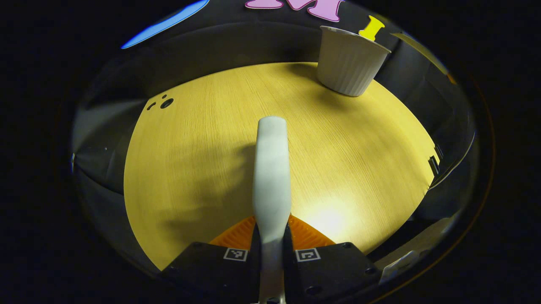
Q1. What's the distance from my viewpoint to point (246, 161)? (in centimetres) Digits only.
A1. 23.3

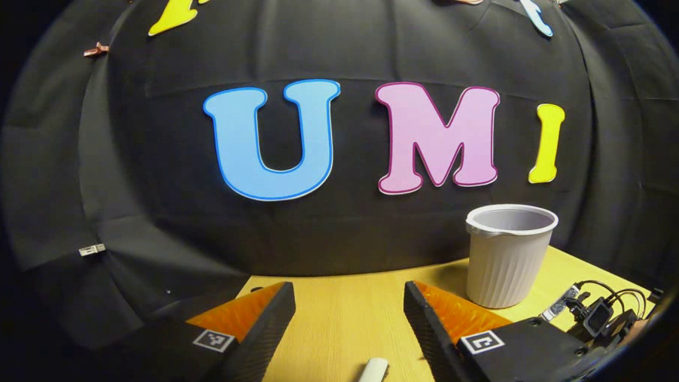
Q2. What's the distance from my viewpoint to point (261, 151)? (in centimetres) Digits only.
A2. 51.9

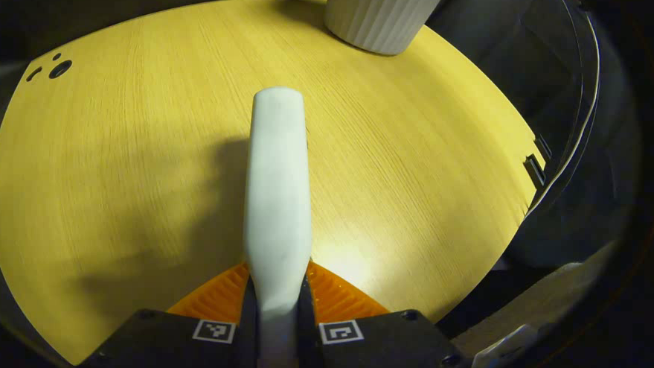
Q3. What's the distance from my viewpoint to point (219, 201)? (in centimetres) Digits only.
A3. 20.3

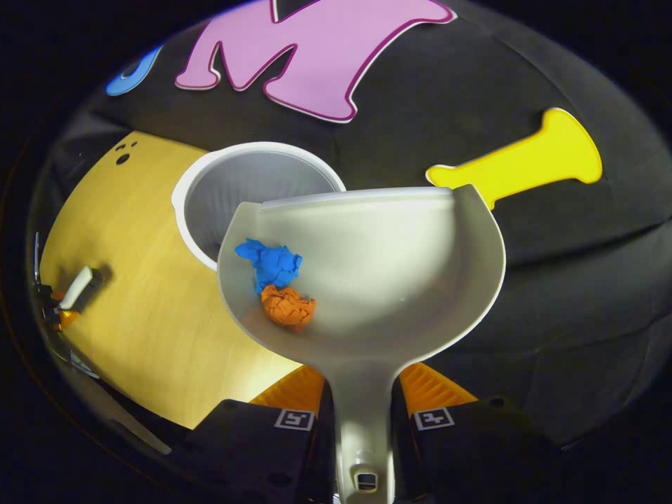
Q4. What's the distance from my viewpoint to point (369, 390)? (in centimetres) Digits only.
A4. 9.2

